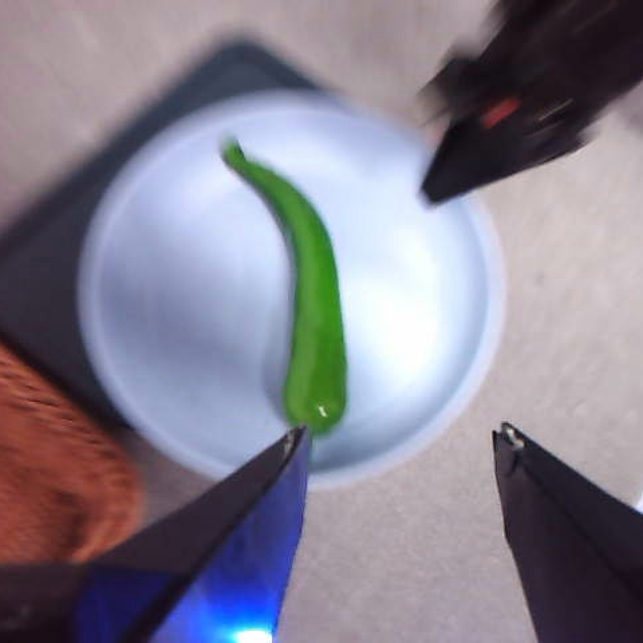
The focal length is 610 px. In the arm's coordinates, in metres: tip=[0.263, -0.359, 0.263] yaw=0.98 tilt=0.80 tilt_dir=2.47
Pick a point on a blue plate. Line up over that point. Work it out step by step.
Blue plate: pixel (166, 268)
Where the gripper would land: (372, 547)
Offset right in the image: about -0.126 m
Offset up in the image: about 0.152 m
Image right, in the arm's axes = (cos(yaw), sin(yaw)) = (cos(0.98), sin(0.98)) = (0.557, 0.830)
Image up, in the arm's axes = (-sin(yaw), cos(yaw)) = (-0.830, 0.557)
Move = offset right * image right + offset up * image up = -0.126 * (0.557, 0.830) + 0.152 * (-0.830, 0.557) = (-0.196, -0.020) m
New position = tip + move = (0.263, -0.359) + (-0.196, -0.020) = (0.067, -0.379) m
Length of the move = sqrt((-0.196)^2 + (-0.020)^2) = 0.197 m
Lined up already (within 0.02 m)? 0.197 >= 0.02, so no
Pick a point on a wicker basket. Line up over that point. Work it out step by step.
Wicker basket: pixel (32, 456)
Where the gripper would land: (372, 547)
Offset right in the image: about -0.186 m
Offset up in the image: about 0.044 m
Image right, in the arm's axes = (cos(yaw), sin(yaw)) = (cos(0.98), sin(0.98)) = (0.557, 0.830)
Image up, in the arm's axes = (-sin(yaw), cos(yaw)) = (-0.830, 0.557)
Move = offset right * image right + offset up * image up = -0.186 * (0.557, 0.830) + 0.044 * (-0.830, 0.557) = (-0.140, -0.130) m
New position = tip + move = (0.263, -0.359) + (-0.140, -0.130) = (0.123, -0.489) m
Length of the move = sqrt((-0.140)^2 + (-0.130)^2) = 0.191 m
Lined up already (within 0.02 m)? 0.191 >= 0.02, so no
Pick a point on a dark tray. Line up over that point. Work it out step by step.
Dark tray: pixel (32, 255)
Where the gripper would land: (372, 547)
Offset right in the image: about -0.217 m
Offset up in the image: about 0.171 m
Image right, in the arm's axes = (cos(yaw), sin(yaw)) = (cos(0.98), sin(0.98)) = (0.557, 0.830)
Image up, in the arm's axes = (-sin(yaw), cos(yaw)) = (-0.830, 0.557)
Move = offset right * image right + offset up * image up = -0.217 * (0.557, 0.830) + 0.171 * (-0.830, 0.557) = (-0.263, -0.085) m
New position = tip + move = (0.263, -0.359) + (-0.263, -0.085) = (0.000, -0.444) m
Length of the move = sqrt((-0.263)^2 + (-0.085)^2) = 0.276 m
Lined up already (within 0.02 m)? 0.276 >= 0.02, so no
